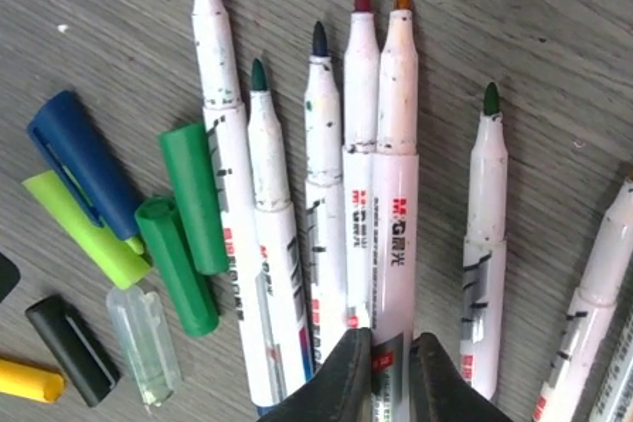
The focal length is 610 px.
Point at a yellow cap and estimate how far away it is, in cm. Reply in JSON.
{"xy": [0, 375], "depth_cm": 23.0}
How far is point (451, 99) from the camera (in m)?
0.14
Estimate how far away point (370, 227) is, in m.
0.14
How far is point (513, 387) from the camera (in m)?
0.17
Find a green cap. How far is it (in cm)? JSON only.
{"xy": [126, 266], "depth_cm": 18.1}
